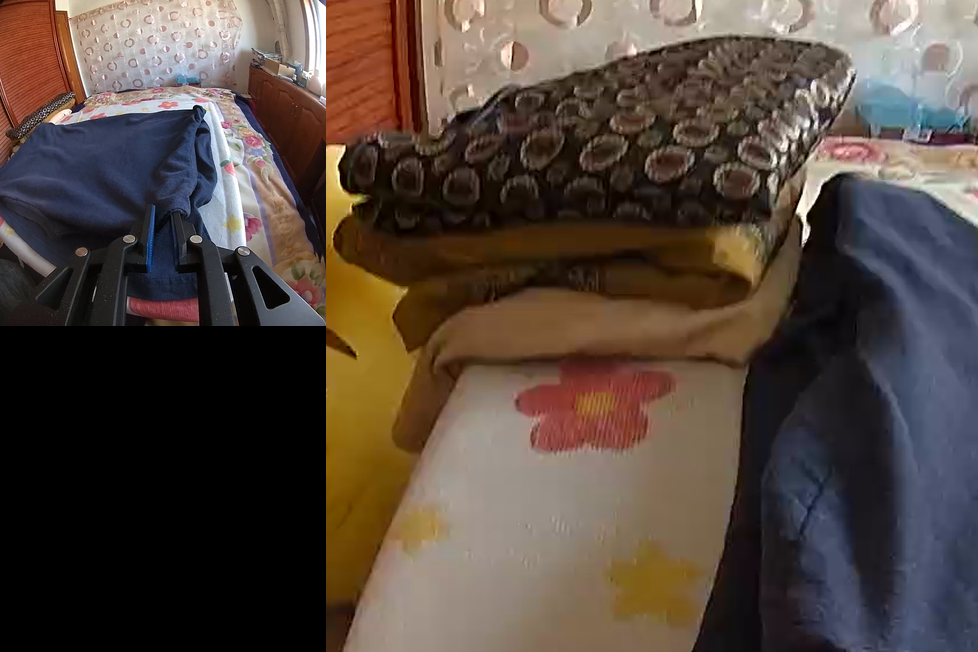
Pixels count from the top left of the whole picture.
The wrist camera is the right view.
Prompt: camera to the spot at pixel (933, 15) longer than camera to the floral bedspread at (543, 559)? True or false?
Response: True

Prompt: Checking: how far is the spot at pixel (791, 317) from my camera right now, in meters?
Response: Approx. 0.257 m

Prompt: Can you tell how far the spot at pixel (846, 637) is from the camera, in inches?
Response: Approx. 4.5 in

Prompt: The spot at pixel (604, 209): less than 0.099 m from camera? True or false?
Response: False

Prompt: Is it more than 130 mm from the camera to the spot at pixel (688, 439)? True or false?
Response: True

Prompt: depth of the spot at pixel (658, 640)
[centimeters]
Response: Approx. 15.4 cm

